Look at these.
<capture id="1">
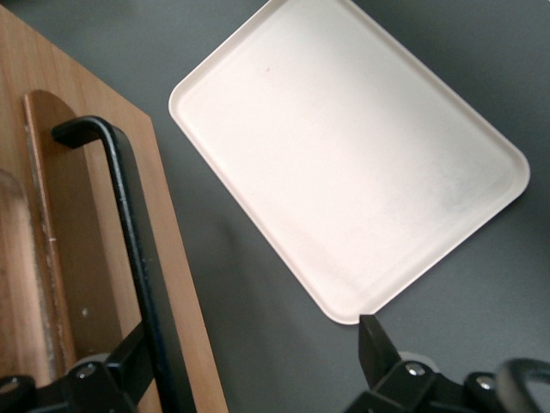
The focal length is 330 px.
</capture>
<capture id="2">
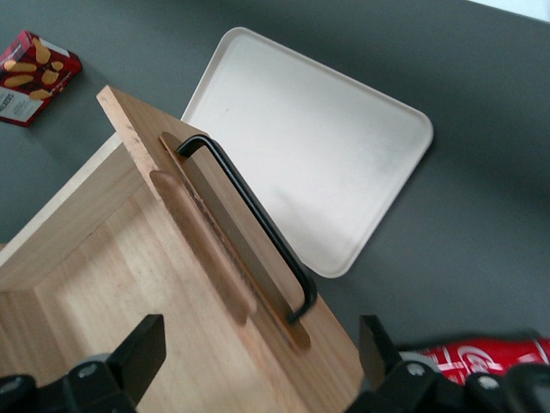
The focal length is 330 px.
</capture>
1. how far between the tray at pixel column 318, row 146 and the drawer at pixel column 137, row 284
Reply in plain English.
Around 31.4 centimeters, point to point.
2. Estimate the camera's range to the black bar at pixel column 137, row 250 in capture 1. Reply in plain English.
Around 13.7 centimeters.
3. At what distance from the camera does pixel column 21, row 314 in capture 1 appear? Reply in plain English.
It's roughly 13.1 centimeters from the lens.
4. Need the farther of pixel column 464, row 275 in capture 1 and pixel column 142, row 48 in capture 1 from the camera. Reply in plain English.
My answer is pixel column 142, row 48 in capture 1.
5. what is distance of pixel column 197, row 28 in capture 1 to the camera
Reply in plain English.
It's roughly 46.1 centimeters from the lens.
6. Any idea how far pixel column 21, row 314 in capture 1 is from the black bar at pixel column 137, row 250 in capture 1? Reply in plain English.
approx 5.1 centimeters
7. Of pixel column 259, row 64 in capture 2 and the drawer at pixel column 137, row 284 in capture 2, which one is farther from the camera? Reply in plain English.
Pixel column 259, row 64 in capture 2 is the more distant one.
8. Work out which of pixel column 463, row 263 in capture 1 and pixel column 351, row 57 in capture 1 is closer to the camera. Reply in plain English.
Pixel column 463, row 263 in capture 1 sits closer.
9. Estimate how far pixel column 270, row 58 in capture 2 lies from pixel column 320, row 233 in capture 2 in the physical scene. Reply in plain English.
Close to 29.2 centimeters.
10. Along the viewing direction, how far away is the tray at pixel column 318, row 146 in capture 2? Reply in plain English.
It's 50.4 centimeters away.
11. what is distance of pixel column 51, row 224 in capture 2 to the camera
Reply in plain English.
I'd estimate 32.1 centimeters.
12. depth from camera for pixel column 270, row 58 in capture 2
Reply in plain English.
Maybe 53.2 centimeters.
